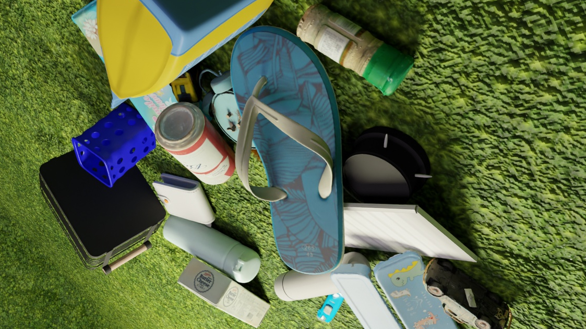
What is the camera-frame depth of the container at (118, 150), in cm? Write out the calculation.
Edges: (83, 169), (146, 123)
Actual size across the view ≈ 13.6 cm
Apparent size = √((146 − 83)² + (169 − 123)²) = 78 px
Focal length ≈ 480 px
Depth = focal length × actual size / apparent size = 480 × 13.6 / 78 = 83.7 cm
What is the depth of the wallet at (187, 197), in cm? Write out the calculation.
Edges: (153, 188), (211, 206)
Actual size across the view ≈ 11.6 cm
Apparent size = √((211 − 153)² + (206 − 188)²) = 61 px
Depth = focal length × actual size / apparent size = 480 × 11.6 / 61 = 91.3 cm
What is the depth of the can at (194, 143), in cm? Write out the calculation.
Edges: (163, 110), (230, 177)
Actual size across the view ≈ 13.2 cm
Apparent size = √((230 − 163)² + (177 − 110)²) = 95 px
Depth = focal length × actual size / apparent size = 480 × 13.2 / 95 = 66.7 cm
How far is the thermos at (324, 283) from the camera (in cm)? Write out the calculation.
Edges: (275, 293), (369, 264)
Actual size across the view ≈ 15.9 cm
Apparent size = √((369 − 275)² + (293 − 264)²) = 98 px
Depth = focal length × actual size / apparent size = 480 × 15.9 / 98 = 77.9 cm
